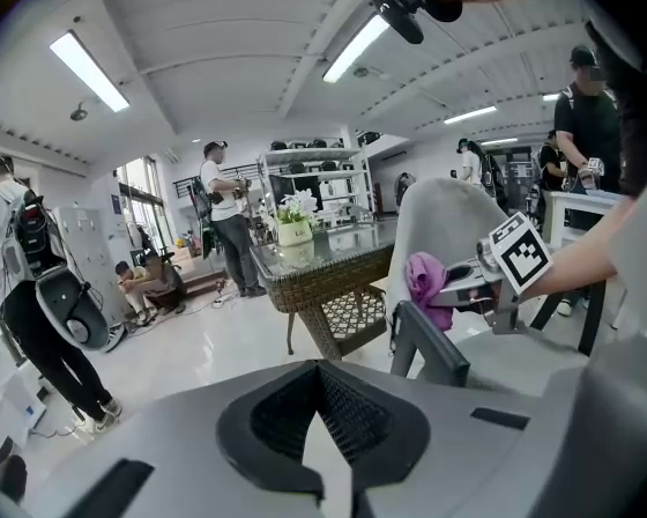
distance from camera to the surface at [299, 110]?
roughly 2.942 metres
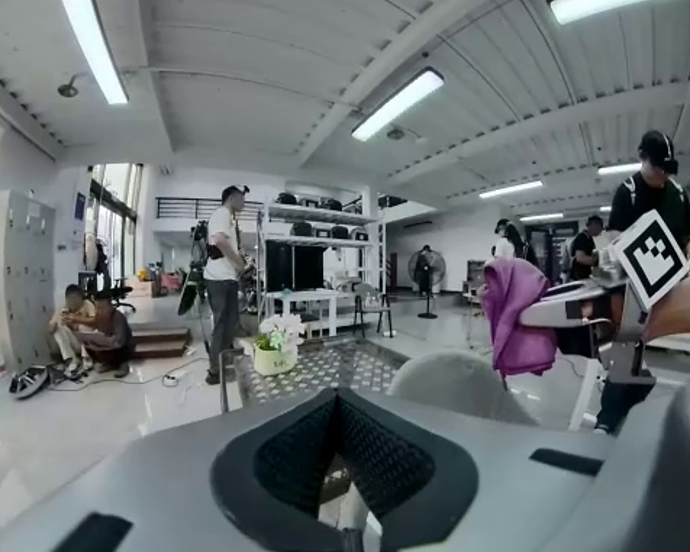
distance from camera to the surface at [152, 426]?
roughly 0.975 metres
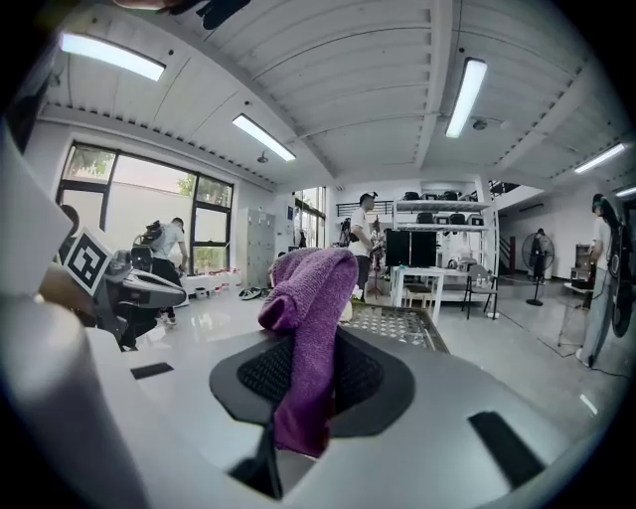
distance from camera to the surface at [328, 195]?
roughly 6.441 metres
